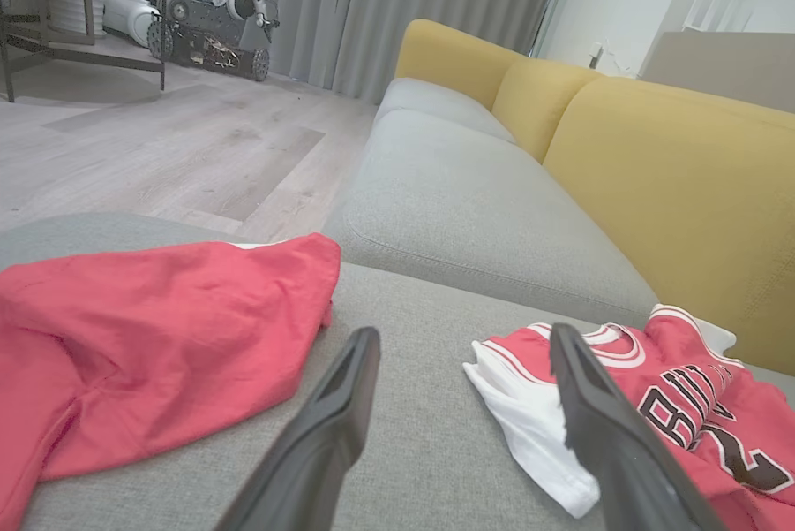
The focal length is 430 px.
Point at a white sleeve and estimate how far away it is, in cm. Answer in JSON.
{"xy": [521, 400], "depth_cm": 26.9}
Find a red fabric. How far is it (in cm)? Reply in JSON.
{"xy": [78, 365], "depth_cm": 20.2}
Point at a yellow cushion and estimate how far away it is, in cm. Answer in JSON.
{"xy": [784, 223], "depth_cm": 59.3}
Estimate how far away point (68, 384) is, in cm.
19.3
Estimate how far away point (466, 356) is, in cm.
33.6
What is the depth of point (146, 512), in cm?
17.7
